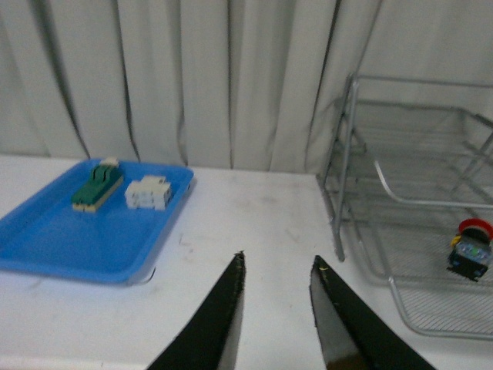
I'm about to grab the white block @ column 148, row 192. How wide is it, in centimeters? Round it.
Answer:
8
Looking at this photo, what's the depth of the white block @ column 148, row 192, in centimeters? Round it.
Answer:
55
